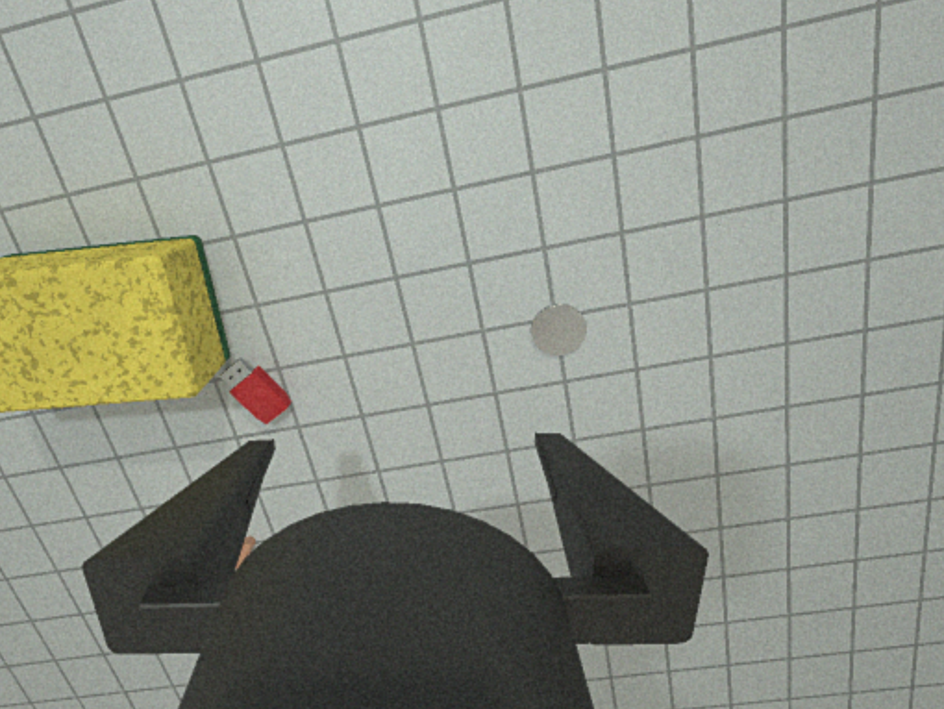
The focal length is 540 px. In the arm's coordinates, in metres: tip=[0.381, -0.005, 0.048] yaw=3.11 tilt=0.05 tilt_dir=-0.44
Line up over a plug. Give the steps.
Plug: pixel (256, 391)
Where the gripper would land: (415, 352)
Error right in the image ≈ -0.078 m
Error up in the image ≈ -0.016 m
Image right, in the arm's axes = (cos(yaw), sin(yaw)) = (cos(3.11), sin(3.11)) = (-1.000, 0.032)
Image up, in the arm's axes = (-sin(yaw), cos(yaw)) = (-0.032, -1.000)
Move = error right × image right + error up × image up = -0.078 × (-1.000, 0.032) + (-0.016) × (-0.032, -1.000) = (0.079, 0.014) m
New position = tip + move = (0.381, -0.005) + (0.079, 0.014) = (0.460, 0.009) m
Distance to move = √(0.079² + 0.014²) = 0.080 m
Lined up before the move (within 0.02 m)? 0.080 ≥ 0.02, so no
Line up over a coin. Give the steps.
Coin: pixel (558, 330)
Where the gripper would land: (415, 352)
Error right in the image ≈ 0.068 m
Error up in the image ≈ 0.012 m
Image right, in the arm's axes = (cos(yaw), sin(yaw)) = (cos(3.11), sin(3.11)) = (-1.000, 0.032)
Image up, in the arm's axes = (-sin(yaw), cos(yaw)) = (-0.032, -1.000)
Move = error right × image right + error up × image up = 0.068 × (-1.000, 0.032) + 0.012 × (-0.032, -1.000) = (-0.068, -0.010) m
New position = tip + move = (0.381, -0.005) + (-0.068, -0.010) = (0.313, -0.015) m
Distance to move = √((-0.068)² + (-0.010)²) = 0.069 m
Lined up before the move (within 0.02 m)? 0.069 ≥ 0.02, so no
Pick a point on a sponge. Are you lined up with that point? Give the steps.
Sponge: pixel (89, 324)
Where the gripper would land: (415, 352)
Error right in the image ≈ -0.131 m
Error up in the image ≈ 0.033 m
Image right, in the arm's axes = (cos(yaw), sin(yaw)) = (cos(3.11), sin(3.11)) = (-1.000, 0.032)
Image up, in the arm's axes = (-sin(yaw), cos(yaw)) = (-0.032, -1.000)
Move = error right × image right + error up × image up = -0.131 × (-1.000, 0.032) + 0.033 × (-0.032, -1.000) = (0.130, -0.037) m
New position = tip + move = (0.381, -0.005) + (0.130, -0.037) = (0.511, -0.042) m
Distance to move = √(0.130² + (-0.037)²) = 0.135 m
Lined up (within 0.02 m)? 0.135 ≥ 0.02, so no
